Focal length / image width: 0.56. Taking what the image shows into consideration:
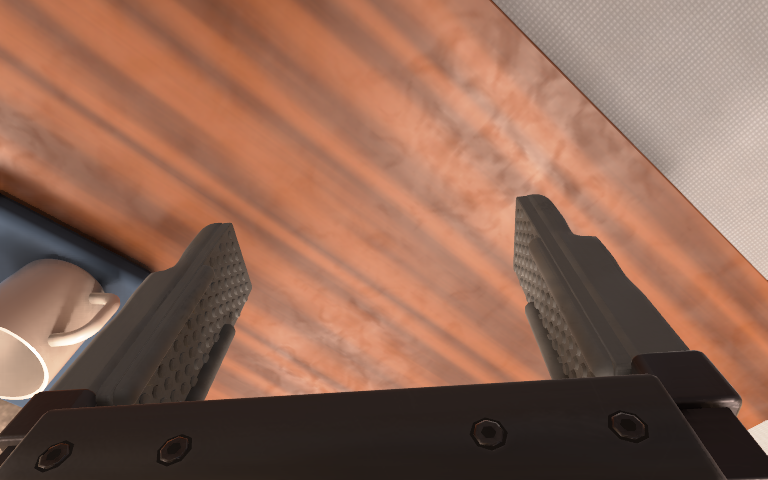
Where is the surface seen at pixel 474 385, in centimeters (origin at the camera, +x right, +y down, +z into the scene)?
(1.3, 2.2, 6.5)

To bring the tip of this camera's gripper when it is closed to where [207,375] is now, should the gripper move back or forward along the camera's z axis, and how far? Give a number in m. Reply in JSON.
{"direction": "back", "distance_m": 0.034}

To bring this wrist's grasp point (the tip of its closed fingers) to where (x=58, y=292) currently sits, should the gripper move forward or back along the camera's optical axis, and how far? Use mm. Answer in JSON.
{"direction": "forward", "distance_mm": 237}

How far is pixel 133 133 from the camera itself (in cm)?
39.0

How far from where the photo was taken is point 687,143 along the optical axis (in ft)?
2.568

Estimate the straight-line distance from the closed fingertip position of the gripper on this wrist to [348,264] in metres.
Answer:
0.302

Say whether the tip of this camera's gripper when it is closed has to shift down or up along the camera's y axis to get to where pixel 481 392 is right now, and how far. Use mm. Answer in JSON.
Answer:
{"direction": "down", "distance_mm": 21}

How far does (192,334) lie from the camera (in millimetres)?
118

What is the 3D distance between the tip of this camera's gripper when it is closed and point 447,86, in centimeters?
25.3

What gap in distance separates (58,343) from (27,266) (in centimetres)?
9.8

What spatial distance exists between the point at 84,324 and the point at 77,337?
50 millimetres

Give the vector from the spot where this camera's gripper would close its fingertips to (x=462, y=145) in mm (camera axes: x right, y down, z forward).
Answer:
(72, -85, 235)

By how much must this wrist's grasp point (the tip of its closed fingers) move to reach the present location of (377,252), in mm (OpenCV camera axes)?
(-4, 11, 291)

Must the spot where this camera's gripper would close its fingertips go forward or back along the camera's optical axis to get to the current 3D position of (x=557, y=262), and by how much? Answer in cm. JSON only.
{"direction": "back", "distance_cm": 4.6}

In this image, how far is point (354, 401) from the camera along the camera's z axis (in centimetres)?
6.5

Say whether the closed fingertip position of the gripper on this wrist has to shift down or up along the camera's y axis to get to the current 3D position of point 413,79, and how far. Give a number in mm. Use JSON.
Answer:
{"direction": "up", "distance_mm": 134}

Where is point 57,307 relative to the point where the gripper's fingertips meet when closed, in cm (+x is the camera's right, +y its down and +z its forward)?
(-28.1, 5.7, 22.9)

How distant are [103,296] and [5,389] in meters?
0.108

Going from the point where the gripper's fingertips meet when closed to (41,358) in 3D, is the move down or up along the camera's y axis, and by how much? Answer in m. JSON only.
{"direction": "down", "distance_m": 0.094}

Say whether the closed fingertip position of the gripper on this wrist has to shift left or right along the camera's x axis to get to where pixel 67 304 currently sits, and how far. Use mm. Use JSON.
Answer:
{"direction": "left", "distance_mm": 279}
